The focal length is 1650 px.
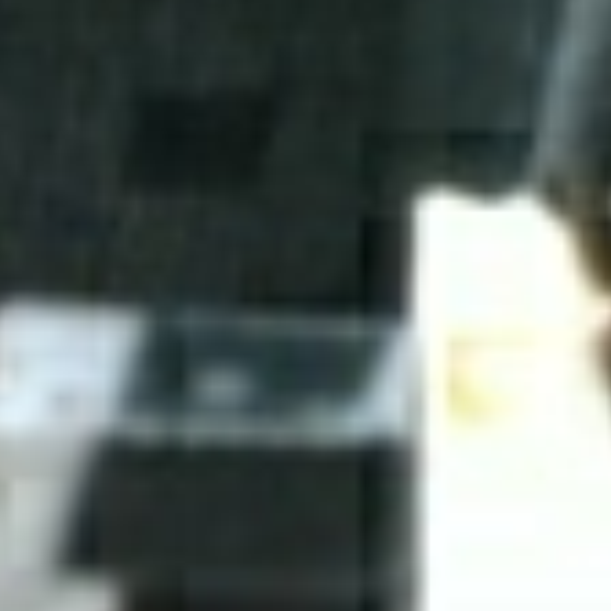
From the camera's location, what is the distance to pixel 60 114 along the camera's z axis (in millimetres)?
386

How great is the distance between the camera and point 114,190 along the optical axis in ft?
1.32

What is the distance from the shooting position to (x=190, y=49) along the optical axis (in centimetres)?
38.8

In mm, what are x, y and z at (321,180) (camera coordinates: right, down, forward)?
(4, -32, 423)

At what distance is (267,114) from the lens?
1.332ft

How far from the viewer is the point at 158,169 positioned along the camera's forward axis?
40.4cm

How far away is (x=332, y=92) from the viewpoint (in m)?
0.41

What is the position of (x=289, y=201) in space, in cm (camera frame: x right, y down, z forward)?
(-0.4, -2.7, 42.3)

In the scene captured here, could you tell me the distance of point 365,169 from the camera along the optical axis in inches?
16.76

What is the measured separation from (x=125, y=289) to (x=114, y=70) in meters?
0.06

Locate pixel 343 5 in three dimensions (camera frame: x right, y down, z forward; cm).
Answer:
(0.9, -7.2, 39.5)

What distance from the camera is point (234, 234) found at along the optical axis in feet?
1.39

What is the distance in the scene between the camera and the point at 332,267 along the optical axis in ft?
1.45
